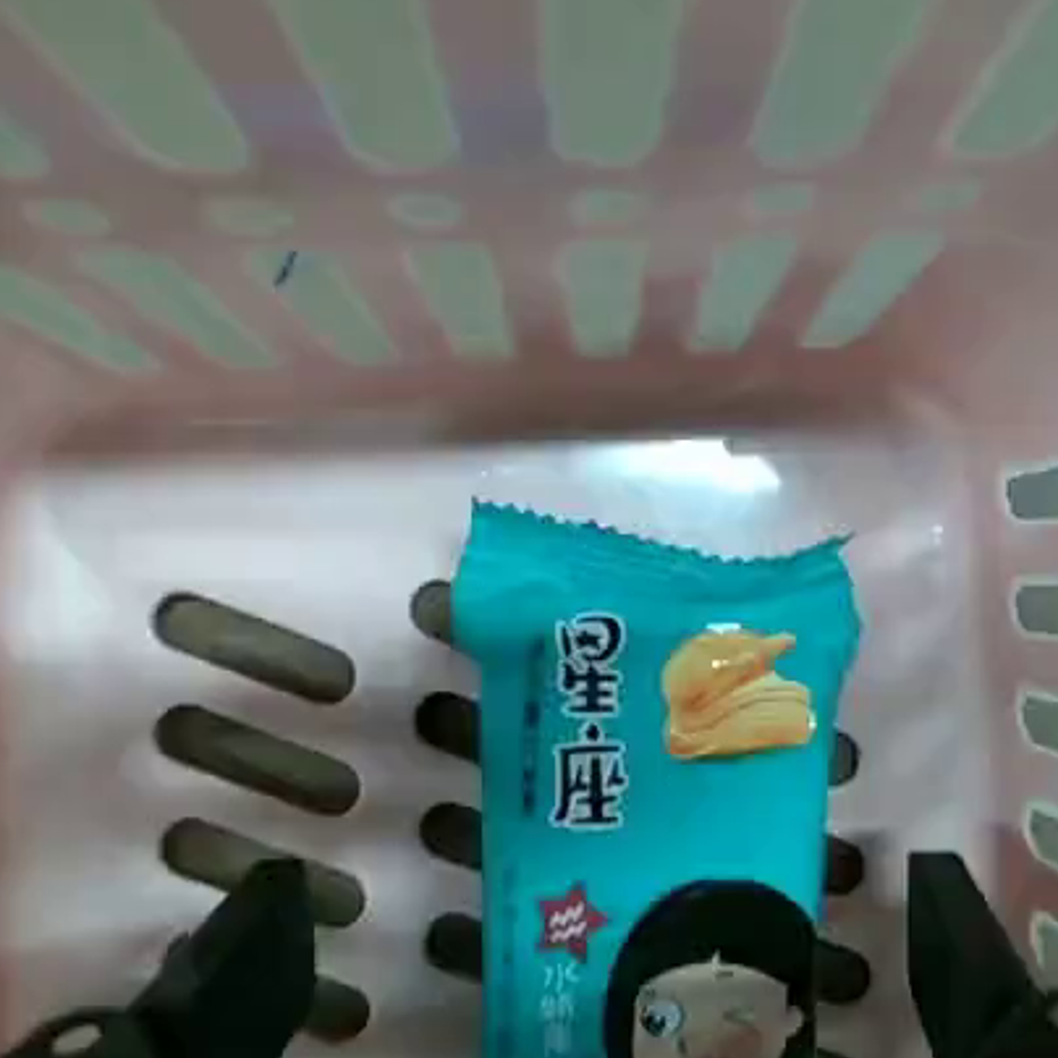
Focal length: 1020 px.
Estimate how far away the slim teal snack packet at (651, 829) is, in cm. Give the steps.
Real size: about 4.5 cm
Edge pixels: (483, 815), (824, 845)
Size in pixels = sqrt((824 - 483)^2 + (845 - 815)^2) = 342 px
Depth = focal length * real size / size in pixels = 1020 * 4.5 / 342 = 13.4 cm
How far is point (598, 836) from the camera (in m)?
0.131
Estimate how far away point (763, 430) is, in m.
0.166
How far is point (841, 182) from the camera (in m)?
0.093
